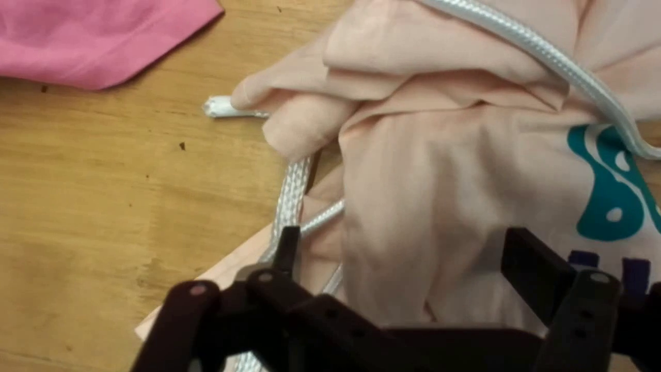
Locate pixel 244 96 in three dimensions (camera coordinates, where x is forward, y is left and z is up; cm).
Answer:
(18.3, 4.2, 4.4)

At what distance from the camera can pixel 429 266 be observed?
169 mm

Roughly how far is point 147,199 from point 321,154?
109 millimetres

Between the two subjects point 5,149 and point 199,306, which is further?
point 5,149

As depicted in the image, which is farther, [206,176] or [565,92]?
[206,176]

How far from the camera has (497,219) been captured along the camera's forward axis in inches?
6.45

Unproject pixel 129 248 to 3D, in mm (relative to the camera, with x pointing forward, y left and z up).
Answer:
(228, 122, -37)

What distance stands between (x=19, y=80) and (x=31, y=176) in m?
0.059

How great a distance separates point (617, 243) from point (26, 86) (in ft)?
1.059

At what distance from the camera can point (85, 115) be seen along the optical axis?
22.8 centimetres

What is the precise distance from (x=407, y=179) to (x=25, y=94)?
0.771 ft

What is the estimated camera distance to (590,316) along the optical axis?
0.090m

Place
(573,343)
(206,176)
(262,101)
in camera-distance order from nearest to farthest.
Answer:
(573,343) → (262,101) → (206,176)

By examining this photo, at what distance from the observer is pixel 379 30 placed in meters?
0.142

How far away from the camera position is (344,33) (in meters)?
0.144

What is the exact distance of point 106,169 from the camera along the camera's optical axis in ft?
0.747

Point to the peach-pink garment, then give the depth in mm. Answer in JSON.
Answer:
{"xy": [439, 181], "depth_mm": 165}

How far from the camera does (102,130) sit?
0.227 metres
